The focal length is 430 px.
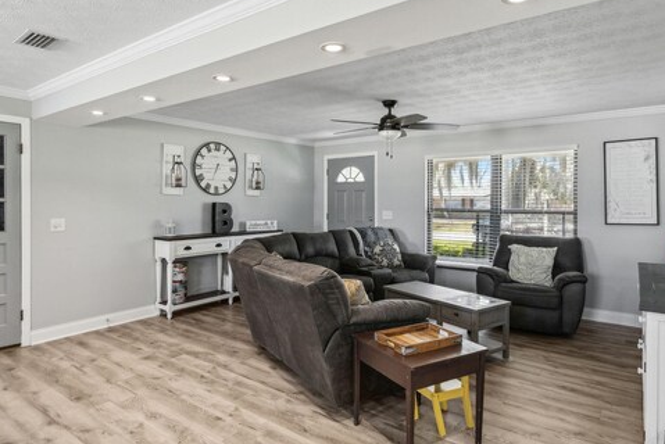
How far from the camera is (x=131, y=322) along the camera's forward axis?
15.8 feet

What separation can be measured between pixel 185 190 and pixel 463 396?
13.8 ft

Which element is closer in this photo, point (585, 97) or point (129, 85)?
point (129, 85)

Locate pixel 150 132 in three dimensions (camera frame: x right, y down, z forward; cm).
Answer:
(-221, -109, 508)

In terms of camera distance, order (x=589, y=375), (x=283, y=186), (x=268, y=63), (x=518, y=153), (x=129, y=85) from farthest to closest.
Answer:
1. (x=283, y=186)
2. (x=518, y=153)
3. (x=589, y=375)
4. (x=129, y=85)
5. (x=268, y=63)

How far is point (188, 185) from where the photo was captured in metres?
5.54

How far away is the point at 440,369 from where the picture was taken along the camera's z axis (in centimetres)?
229

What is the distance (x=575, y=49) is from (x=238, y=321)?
415 centimetres

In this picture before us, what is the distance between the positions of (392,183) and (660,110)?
10.8 feet

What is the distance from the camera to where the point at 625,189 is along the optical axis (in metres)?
4.75

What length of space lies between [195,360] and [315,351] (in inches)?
58.4

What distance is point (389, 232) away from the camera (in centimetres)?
632

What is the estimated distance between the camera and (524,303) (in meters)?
4.44

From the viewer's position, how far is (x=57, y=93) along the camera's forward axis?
3.66 meters

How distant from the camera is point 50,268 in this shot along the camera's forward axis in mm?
4200

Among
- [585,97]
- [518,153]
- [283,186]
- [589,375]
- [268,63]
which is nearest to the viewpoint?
[268,63]

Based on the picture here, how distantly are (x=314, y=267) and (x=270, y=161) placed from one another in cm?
421

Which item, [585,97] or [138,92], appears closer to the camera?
[138,92]

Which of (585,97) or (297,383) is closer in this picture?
(297,383)

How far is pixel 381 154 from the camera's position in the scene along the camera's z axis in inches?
262

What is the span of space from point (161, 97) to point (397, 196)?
4.05 metres

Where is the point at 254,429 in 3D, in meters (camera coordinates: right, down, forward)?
(-0.48, 1.26, 2.62)

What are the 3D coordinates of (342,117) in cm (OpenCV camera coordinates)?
(12, -132, 529)
